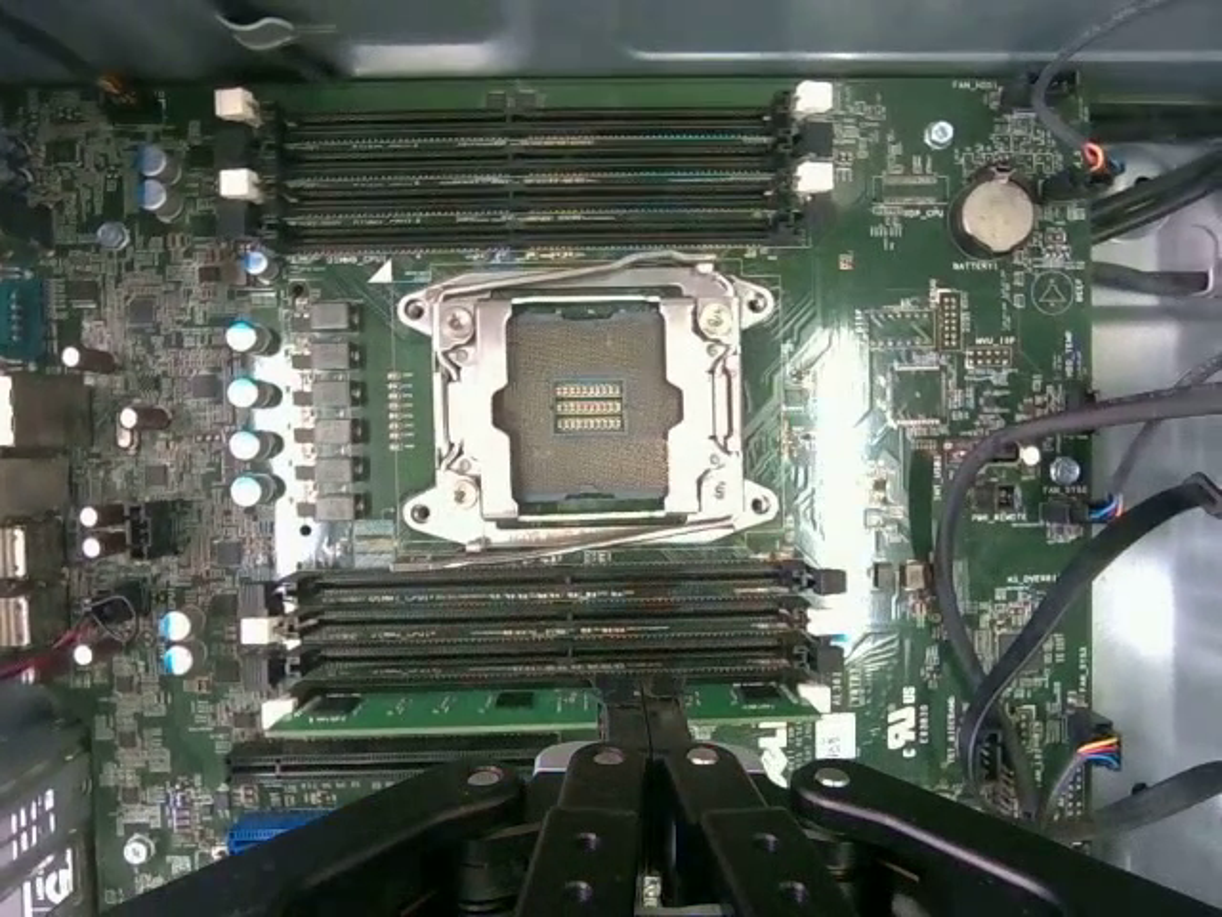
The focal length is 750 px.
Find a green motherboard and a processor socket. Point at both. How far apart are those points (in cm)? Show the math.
Green motherboard: pixel (905, 342), depth ≈ 21.1 cm
Processor socket: pixel (587, 383), depth ≈ 20.7 cm
Offset in the image plane ≈ 9.1 cm
Depth offset = 21.1 − 20.7 = 0.4 cm
Straight-line distance = √(offset in the image plane² + depth offset²) = √(9.1² + 0.4²) = 9.1 cm
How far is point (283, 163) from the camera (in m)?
0.20
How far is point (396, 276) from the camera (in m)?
0.21
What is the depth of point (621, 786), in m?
0.10
